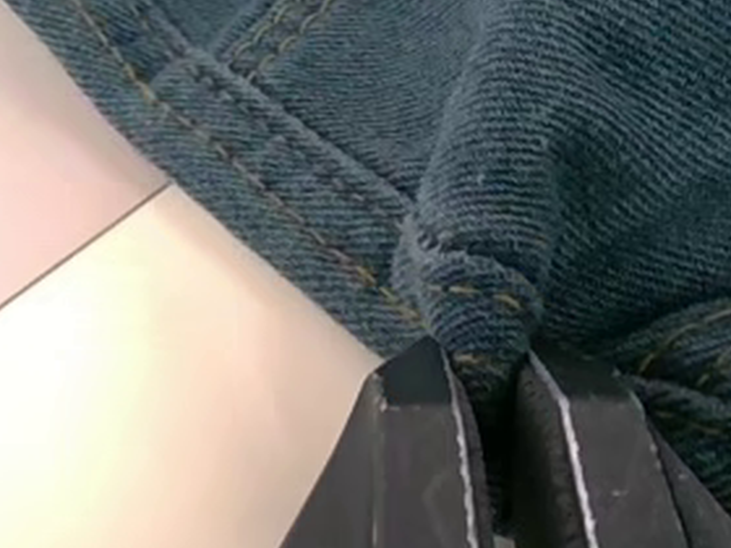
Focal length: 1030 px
What's the distance to pixel (x=189, y=546) from the camera position? Roughly is fine. Tell me briefly.
The distance between the lens and pixel (x=189, y=546) is 10 centimetres.
9 centimetres: is pixel (x=398, y=87) farther than that from the camera? Write 1 for yes and 0 for no.
1
Find the distance between pixel (x=199, y=364) and the camera. Roughly is fine. Tell me briefly.
The camera sees pixel (x=199, y=364) at a depth of 11 centimetres.
Find the distance between pixel (x=110, y=327) and the camera. Roughly is fine. Tell me briefly.
The range from the camera to pixel (x=110, y=327) is 12 centimetres.
How far is pixel (x=82, y=361) from pixel (x=398, y=87)? Roughly is fine. Tell me briefly.
Straight-line distance, pixel (x=82, y=361) to pixel (x=398, y=87): 5 centimetres.
